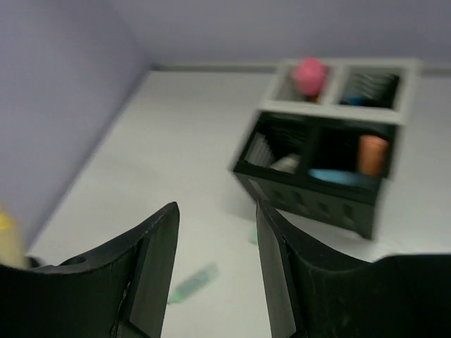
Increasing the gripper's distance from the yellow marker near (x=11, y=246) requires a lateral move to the right.
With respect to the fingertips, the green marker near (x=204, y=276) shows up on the left side of the frame.
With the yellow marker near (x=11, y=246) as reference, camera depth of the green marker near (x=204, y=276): farther.
